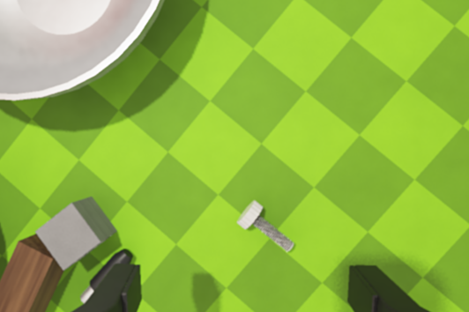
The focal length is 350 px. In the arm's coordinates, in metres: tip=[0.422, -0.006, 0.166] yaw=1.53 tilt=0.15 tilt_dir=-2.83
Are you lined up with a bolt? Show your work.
Bolt: at (263, 226)
Going straight down, the gripper lands at: (241, 228)
Offset right in the image ≈ 0.015 m
Offset up in the image ≈ 0.005 m
Image right, in the arm's axes = (cos(yaw), sin(yaw)) = (cos(1.53), sin(1.53)) = (0.041, 0.999)
Image up, in the arm's axes = (-sin(yaw), cos(yaw)) = (-0.999, 0.041)
Move = offset right × image right + offset up × image up = 0.015 × (0.041, 0.999) + 0.005 × (-0.999, 0.041) = (-0.004, 0.015) m
Target = tip + move = (0.422, -0.006) + (-0.004, 0.015) = (0.418, 0.009) m
Length of the move = √((-0.004)² + 0.015²) = 0.016 m
Lined up (within 0.02 m)? 0.016 < 0.02, so yes
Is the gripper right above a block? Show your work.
Block: at (76, 231)
Going straight down, the gripper lands at: (241, 228)
Offset right in the image ≈ -0.105 m
Offset up in the image ≈ 0.004 m
Image right, in the arm's axes = (cos(yaw), sin(yaw)) = (cos(1.53), sin(1.53)) = (0.041, 0.999)
Image up, in the arm's axes = (-sin(yaw), cos(yaw)) = (-0.999, 0.041)
Move = offset right × image right + offset up × image up = -0.105 × (0.041, 0.999) + 0.004 × (-0.999, 0.041) = (-0.008, -0.105) m
Target = tip + move = (0.422, -0.006) + (-0.008, -0.105) = (0.414, -0.111) m
Length of the move = √((-0.008)² + (-0.105)²) = 0.105 m
Lined up (within 0.02 m)? 0.105 ≥ 0.02, so no
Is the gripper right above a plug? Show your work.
Plug: at (96, 278)
Going straight down, the gripper lands at: (241, 228)
Offset right in the image ≈ -0.101 m
Offset up in the image ≈ -0.034 m
Image right, in the arm's axes = (cos(yaw), sin(yaw)) = (cos(1.53), sin(1.53)) = (0.041, 0.999)
Image up, in the arm's axes = (-sin(yaw), cos(yaw)) = (-0.999, 0.041)
Move = offset right × image right + offset up × image up = -0.101 × (0.041, 0.999) + (-0.034) × (-0.999, 0.041) = (0.030, -0.102) m
Target = tip + move = (0.422, -0.006) + (0.030, -0.102) = (0.452, -0.108) m
Length of the move = √(0.030² + (-0.102)²) = 0.106 m
Lined up (within 0.02 m)? 0.106 ≥ 0.02, so no
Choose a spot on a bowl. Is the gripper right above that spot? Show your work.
Bowl: at (38, 13)
Going straight down, the gripper lands at: (241, 228)
Offset right in the image ≈ -0.145 m
Offset up in the image ≈ 0.154 m
Image right, in the arm's axes = (cos(yaw), sin(yaw)) = (cos(1.53), sin(1.53)) = (0.041, 0.999)
Image up, in the arm's axes = (-sin(yaw), cos(yaw)) = (-0.999, 0.041)
Move = offset right × image right + offset up × image up = -0.145 × (0.041, 0.999) + 0.154 × (-0.999, 0.041) = (-0.160, -0.139) m
Target = tip + move = (0.422, -0.006) + (-0.160, -0.139) = (0.262, -0.145) m
Length of the move = √((-0.160)² + (-0.139)²) = 0.212 m
Lined up (within 0.02 m)? 0.212 ≥ 0.02, so no
